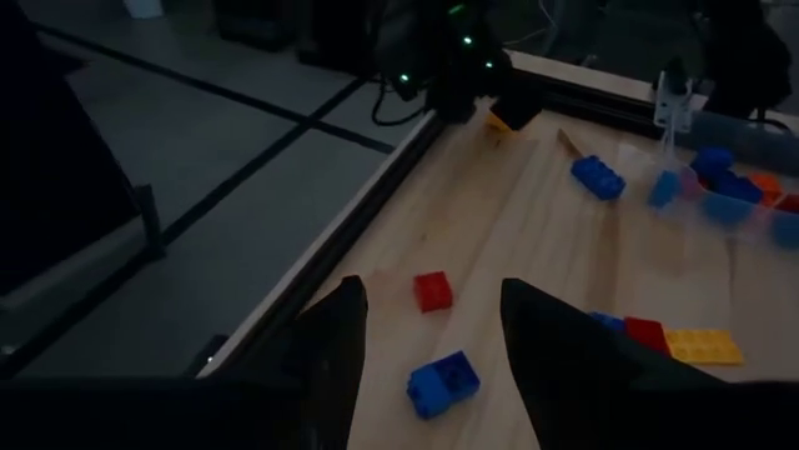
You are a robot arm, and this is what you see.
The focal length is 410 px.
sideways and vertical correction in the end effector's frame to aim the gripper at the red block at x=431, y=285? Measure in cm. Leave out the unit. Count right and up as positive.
1.8, -13.3
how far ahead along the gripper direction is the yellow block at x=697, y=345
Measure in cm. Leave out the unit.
21.0
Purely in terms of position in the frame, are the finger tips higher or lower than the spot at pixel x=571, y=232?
Lower.
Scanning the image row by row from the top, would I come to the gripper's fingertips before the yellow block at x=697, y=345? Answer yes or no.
Yes.
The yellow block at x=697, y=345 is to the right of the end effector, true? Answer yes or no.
Yes.
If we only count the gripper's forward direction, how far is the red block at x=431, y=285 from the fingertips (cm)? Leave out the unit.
25.9
